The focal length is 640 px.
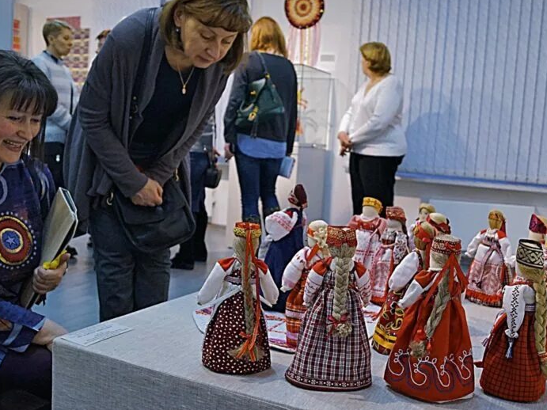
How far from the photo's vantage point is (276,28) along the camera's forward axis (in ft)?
13.6

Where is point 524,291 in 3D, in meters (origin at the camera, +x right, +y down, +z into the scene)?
(0.48, 0.17, 1.22)

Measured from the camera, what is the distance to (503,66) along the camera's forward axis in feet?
17.5

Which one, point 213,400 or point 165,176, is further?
point 165,176

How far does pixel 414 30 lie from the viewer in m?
5.72

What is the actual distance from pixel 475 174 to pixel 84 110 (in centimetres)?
429

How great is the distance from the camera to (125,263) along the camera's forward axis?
2.07 meters

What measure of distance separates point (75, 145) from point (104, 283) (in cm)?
45

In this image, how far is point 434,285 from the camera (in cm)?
123

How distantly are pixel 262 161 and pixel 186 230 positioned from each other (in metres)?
2.09

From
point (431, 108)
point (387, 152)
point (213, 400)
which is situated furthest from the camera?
point (431, 108)

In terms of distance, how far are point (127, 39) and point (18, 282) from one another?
74 centimetres

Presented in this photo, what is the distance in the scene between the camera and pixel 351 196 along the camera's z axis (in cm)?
616

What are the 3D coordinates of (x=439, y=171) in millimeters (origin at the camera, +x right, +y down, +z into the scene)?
(1480, -299, 5675)

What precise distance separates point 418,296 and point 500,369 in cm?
22

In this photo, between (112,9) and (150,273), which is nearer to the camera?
(150,273)

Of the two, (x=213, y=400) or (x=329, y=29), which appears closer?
(x=213, y=400)

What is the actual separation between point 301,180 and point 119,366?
4.39 meters

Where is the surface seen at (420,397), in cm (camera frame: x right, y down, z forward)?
(28, 37, 121)

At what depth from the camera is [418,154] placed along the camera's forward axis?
577 cm

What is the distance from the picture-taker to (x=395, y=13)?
5.79m

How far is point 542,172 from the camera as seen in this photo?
5279 millimetres

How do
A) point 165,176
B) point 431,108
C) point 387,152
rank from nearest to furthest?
point 165,176 < point 387,152 < point 431,108
